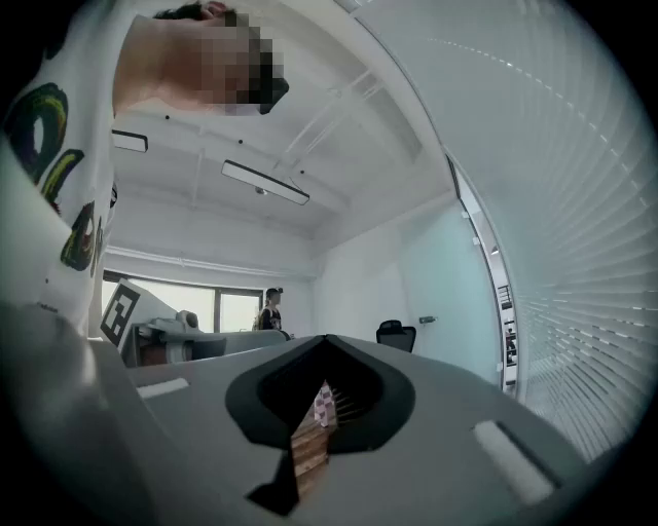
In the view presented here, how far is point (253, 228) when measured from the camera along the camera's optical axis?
2.930 m

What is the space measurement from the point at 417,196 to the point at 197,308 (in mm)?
4222

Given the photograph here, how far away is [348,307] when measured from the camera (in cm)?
271.3

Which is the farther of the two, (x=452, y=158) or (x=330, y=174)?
(x=330, y=174)

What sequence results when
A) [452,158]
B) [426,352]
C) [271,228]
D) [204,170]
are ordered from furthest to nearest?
[271,228], [204,170], [426,352], [452,158]

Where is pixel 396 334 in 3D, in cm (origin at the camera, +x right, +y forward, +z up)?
(80.3, 165.7, -91.0)

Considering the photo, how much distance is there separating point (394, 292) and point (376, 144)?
2343 millimetres

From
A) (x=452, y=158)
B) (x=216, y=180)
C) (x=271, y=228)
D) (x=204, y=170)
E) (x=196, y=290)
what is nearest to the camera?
(x=452, y=158)

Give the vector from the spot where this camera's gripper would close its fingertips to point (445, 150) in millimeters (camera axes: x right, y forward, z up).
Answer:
(987, 845, 969)

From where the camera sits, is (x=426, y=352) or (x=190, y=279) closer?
(x=426, y=352)

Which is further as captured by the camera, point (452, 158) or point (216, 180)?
point (216, 180)

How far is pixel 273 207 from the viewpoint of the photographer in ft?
9.695

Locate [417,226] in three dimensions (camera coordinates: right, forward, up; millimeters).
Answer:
(1258, 1991, 461)

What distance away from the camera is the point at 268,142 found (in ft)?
5.904

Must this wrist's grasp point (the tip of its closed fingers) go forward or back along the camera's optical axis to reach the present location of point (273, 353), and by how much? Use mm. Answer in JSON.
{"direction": "back", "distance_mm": 33}

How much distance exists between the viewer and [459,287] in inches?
58.23

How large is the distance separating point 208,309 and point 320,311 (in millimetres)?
2273

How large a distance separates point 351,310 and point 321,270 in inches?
47.77

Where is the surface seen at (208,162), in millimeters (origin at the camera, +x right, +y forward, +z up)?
(-1853, 1759, 1470)

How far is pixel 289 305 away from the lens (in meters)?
3.282

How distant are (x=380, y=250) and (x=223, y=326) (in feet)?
10.540

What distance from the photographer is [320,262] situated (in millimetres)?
3580

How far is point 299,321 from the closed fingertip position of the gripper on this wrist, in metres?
3.531

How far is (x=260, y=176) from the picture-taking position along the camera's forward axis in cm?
167.3

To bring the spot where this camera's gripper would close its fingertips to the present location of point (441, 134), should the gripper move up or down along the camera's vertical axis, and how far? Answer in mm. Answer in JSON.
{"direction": "up", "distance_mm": 962}

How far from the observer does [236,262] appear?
2286 millimetres

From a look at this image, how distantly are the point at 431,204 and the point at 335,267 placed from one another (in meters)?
2.058
